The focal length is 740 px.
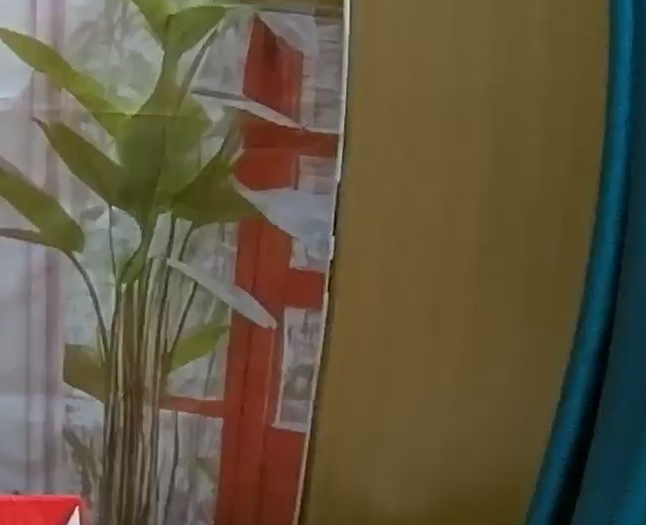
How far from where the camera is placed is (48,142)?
2.431 feet

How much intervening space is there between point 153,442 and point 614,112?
0.63 meters

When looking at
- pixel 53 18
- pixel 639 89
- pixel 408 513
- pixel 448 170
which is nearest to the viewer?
pixel 639 89

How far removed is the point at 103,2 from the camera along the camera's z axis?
72.8 cm

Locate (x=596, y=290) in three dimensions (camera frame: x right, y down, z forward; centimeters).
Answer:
(27.7, 1.9, 70.8)

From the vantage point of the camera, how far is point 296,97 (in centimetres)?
80.4

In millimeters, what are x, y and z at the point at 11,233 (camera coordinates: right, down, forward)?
(-332, -36, 748)

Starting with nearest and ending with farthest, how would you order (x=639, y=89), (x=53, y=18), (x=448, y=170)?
(x=639, y=89) → (x=53, y=18) → (x=448, y=170)

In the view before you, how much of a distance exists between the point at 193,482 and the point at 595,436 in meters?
0.49

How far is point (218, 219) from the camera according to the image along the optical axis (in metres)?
0.81

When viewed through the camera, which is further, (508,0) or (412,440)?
(412,440)

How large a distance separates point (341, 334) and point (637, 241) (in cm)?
40.4

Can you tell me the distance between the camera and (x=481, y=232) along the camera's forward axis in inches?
31.10

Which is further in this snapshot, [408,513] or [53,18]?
[408,513]

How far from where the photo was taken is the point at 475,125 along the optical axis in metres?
0.78

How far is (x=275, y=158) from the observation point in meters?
0.81

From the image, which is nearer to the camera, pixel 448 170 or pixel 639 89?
pixel 639 89

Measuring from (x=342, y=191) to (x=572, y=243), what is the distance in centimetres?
26.3

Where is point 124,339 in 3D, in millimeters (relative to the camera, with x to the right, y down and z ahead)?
(-222, 86, 807)

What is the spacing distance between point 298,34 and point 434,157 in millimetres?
195

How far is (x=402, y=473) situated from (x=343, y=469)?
0.07m

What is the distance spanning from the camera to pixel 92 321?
2.604ft

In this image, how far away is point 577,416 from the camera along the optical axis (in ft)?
2.38
